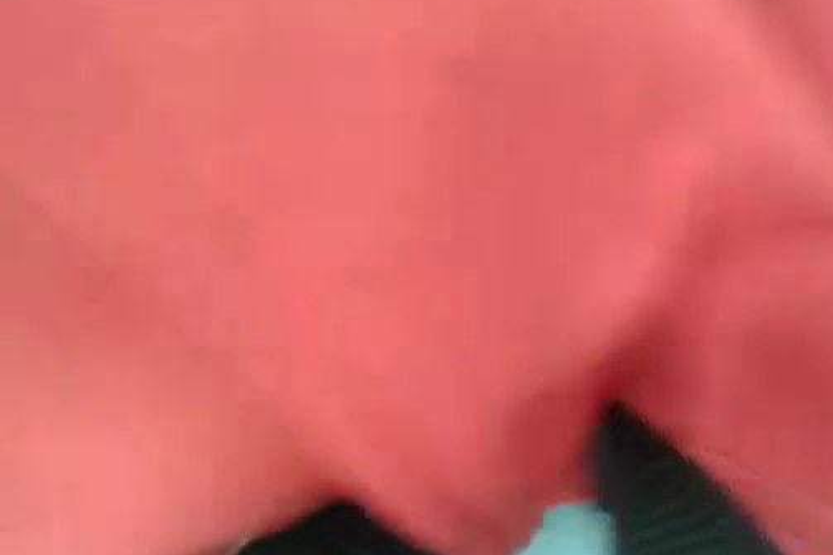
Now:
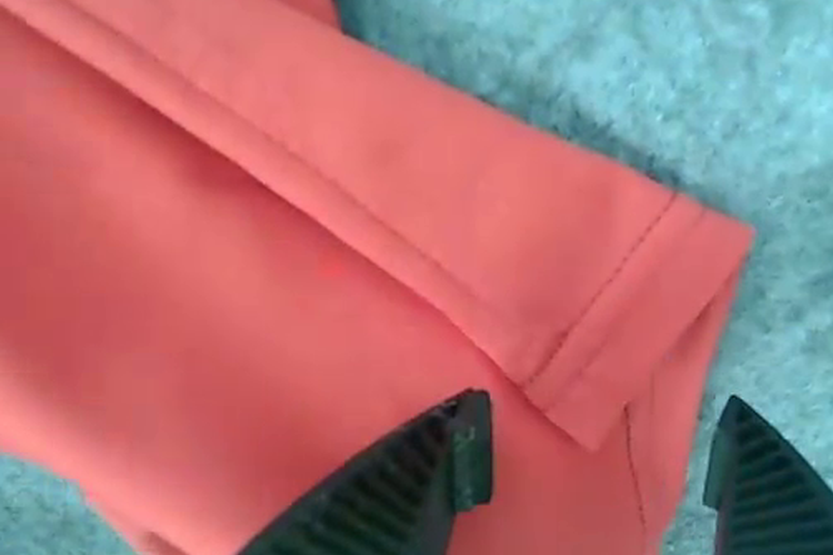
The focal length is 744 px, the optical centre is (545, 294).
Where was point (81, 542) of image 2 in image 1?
out of view
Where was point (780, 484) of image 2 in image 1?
on the gripper
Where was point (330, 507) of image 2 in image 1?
on the gripper
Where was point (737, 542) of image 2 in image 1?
on the gripper
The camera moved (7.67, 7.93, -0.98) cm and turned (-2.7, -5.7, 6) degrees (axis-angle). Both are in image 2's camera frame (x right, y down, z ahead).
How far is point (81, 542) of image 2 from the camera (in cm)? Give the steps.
Match in image 1: out of view, so can't triangulate
Estimated depth ≈ 21.1 cm
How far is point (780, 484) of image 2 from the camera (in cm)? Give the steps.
Match in image 1: it moves with the camera, so can't triangulate
Estimated depth ≈ 10.5 cm
